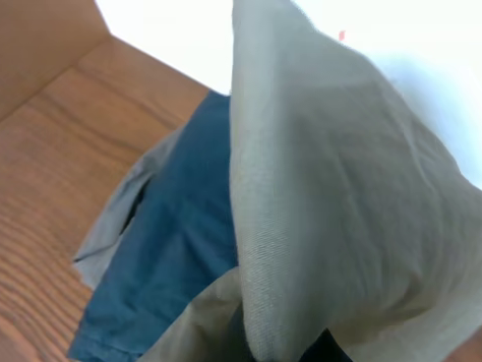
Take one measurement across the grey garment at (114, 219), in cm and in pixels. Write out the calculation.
Actual span ≈ 15.9 cm
Edges: (81, 279), (156, 145)
Span in pixels = √((156 − 81)² + (279 − 145)²) = 154 px
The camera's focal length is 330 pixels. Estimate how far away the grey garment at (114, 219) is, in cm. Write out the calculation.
Depth = focal length × actual span / span in pixels = 330 × 15.9 / 154 = 34.1 cm
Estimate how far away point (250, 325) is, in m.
0.069
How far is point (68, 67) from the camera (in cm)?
46.3
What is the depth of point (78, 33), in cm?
44.1
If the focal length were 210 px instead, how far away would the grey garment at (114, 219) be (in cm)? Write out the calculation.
Depth = focal length × actual span / span in pixels = 210 × 15.9 / 154 = 21.7 cm
